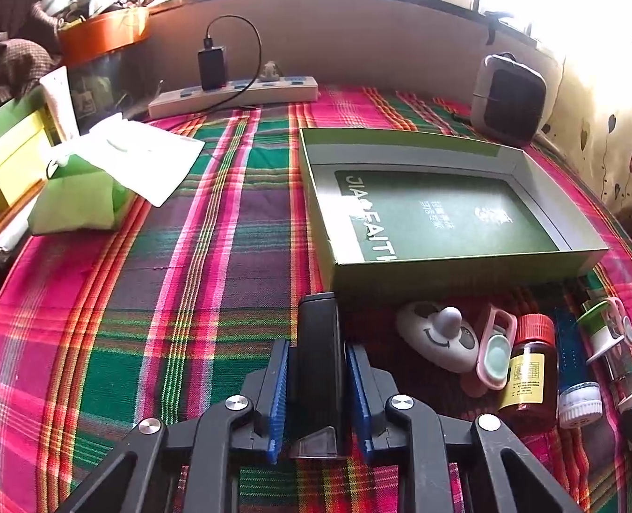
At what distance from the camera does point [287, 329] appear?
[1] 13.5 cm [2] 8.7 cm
[1]
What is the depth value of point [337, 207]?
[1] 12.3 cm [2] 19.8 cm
[2]
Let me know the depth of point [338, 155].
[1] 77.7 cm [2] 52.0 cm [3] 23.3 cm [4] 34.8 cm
[3]
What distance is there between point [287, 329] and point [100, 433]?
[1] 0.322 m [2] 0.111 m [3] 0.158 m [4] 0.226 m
[2]
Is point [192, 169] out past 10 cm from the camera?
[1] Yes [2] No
[1]
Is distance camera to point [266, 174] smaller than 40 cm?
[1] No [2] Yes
[2]
